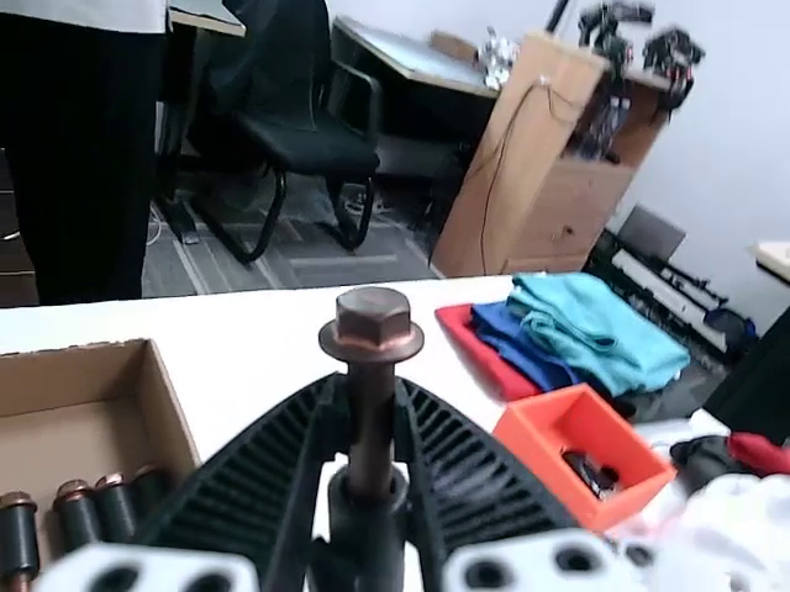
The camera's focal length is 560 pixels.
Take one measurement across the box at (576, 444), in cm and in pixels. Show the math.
Actual size ~ 11.8 cm
Opposite edges: (530, 397), (640, 509)
Size in pixels = sqrt((640 - 530)**2 + (509 - 397)**2) = 157 px
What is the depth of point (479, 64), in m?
2.22
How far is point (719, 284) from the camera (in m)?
2.40
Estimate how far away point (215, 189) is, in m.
1.90
